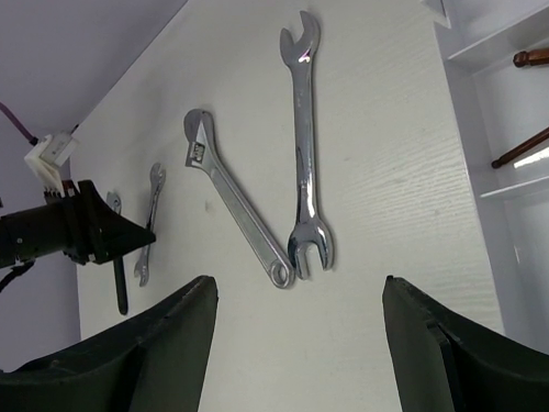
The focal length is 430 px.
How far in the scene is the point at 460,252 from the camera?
0.857 ft

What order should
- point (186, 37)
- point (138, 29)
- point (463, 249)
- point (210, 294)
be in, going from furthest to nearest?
1. point (138, 29)
2. point (186, 37)
3. point (463, 249)
4. point (210, 294)

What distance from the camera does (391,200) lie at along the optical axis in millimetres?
302

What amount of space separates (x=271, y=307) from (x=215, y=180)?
0.15 m

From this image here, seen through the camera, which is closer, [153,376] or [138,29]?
[153,376]

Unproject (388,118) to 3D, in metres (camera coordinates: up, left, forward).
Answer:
(0.062, -0.081, 0.307)

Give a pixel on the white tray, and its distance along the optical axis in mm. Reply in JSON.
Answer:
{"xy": [466, 117], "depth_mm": 238}

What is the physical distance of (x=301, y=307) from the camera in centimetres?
36.6

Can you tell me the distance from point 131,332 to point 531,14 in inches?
9.11

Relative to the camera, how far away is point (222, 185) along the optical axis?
1.486 ft

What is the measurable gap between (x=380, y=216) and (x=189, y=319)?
8.55 inches

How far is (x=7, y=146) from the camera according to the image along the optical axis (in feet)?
2.79

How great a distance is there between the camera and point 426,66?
0.29 m

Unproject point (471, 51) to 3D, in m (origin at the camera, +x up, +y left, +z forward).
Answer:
(0.085, -0.108, 0.233)

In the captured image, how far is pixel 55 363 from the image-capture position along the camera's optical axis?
0.07 metres

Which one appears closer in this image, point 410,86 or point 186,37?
point 410,86

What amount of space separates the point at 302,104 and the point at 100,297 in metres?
0.54

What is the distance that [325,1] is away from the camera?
0.36 meters
